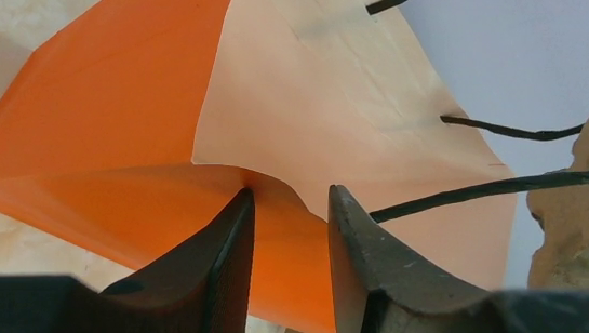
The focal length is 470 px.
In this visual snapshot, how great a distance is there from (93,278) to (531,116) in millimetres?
596

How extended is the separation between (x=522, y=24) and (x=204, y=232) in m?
0.643

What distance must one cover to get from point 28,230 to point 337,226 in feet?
0.959

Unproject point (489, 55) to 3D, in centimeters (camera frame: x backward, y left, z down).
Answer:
(-66.0, -27.9, -15.9)

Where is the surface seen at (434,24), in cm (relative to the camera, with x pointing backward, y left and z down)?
(-69.0, -21.1, -21.4)

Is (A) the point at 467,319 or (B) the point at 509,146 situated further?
(B) the point at 509,146

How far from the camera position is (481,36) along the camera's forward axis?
657mm

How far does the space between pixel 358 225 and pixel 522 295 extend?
0.247ft

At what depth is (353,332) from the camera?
8.7cm

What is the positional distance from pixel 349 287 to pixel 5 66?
327mm

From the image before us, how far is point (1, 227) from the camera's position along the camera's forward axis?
1.036ft

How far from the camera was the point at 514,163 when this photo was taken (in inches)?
27.63

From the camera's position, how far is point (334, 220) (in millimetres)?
120

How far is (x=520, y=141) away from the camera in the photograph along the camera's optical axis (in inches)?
26.89

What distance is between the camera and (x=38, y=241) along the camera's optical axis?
33.2 cm

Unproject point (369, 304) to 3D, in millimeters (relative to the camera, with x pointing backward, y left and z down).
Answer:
(-72, -11, 21)

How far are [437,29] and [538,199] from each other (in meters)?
0.547

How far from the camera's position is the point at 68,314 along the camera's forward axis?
0.108 feet

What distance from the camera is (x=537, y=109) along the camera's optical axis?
652 millimetres

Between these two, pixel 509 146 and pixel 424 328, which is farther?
pixel 509 146
